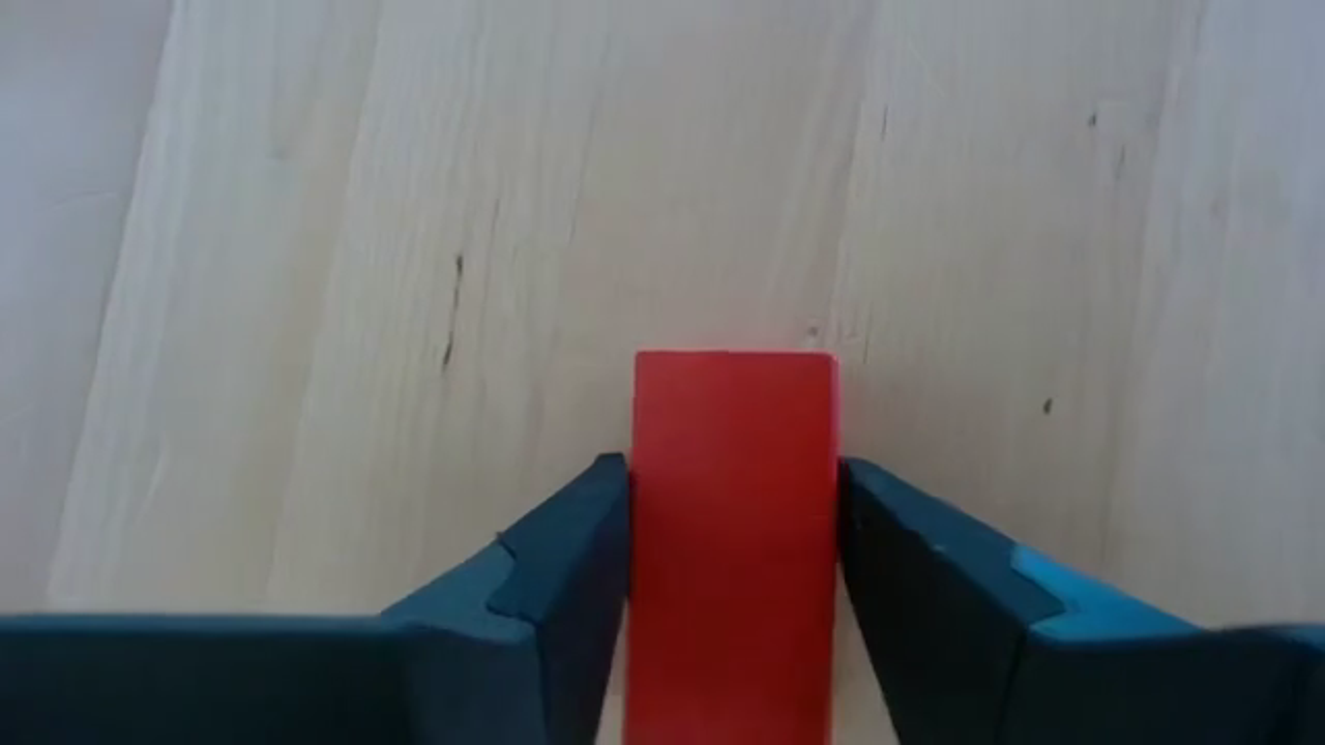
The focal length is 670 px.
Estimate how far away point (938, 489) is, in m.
0.102
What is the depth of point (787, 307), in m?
0.107
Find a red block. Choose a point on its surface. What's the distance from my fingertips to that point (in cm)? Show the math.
Where the fingertips would meet: at (731, 497), depth ≈ 11.0 cm
Red block: at (733, 518), depth ≈ 9.3 cm
Ahead = object depth − fingertip depth = 9.3 − 11.0 = -1.7 cm
Right of the fingertips ≈ -0.1 cm
Down from the fingertips ≈ 0.0 cm
Distance = √(ahead² + right² + down²) = √((-1.7)² + (-0.1)² + 0.0²) = 1.7 cm
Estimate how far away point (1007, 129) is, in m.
0.103
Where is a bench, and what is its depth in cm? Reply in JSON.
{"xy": [311, 270], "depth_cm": 12.0}
